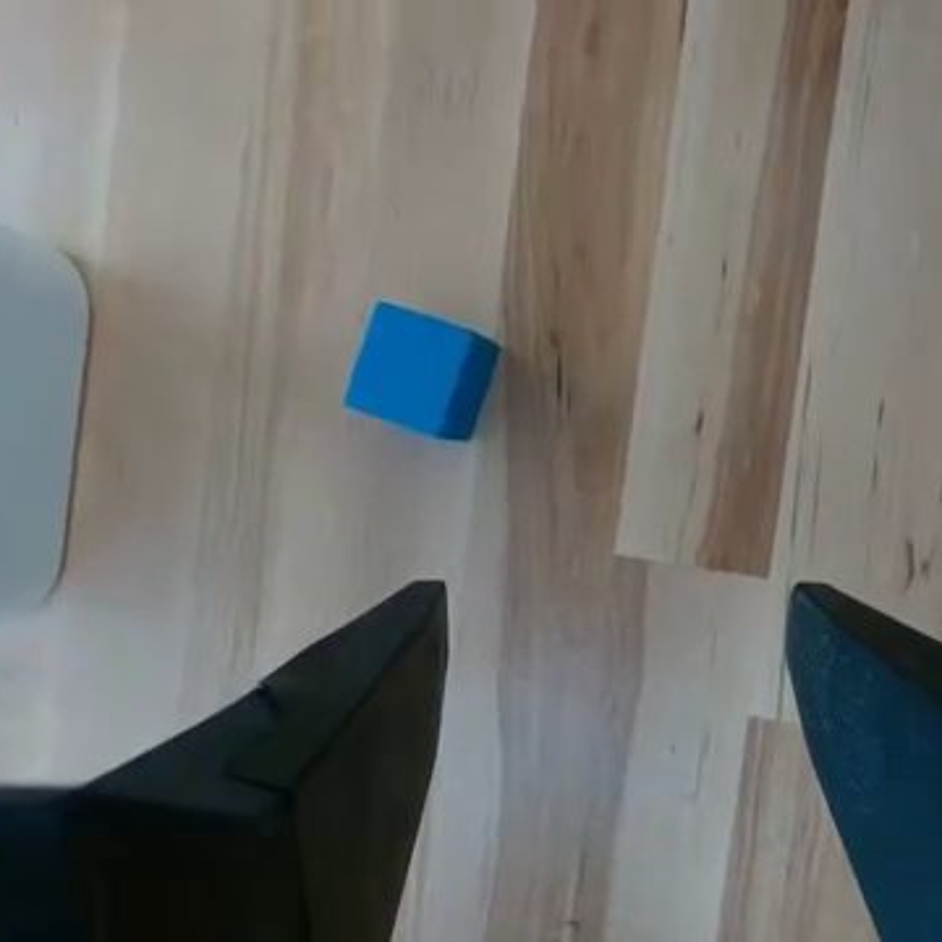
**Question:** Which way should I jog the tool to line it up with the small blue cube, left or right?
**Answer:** left

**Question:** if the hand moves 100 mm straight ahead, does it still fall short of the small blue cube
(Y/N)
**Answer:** Y

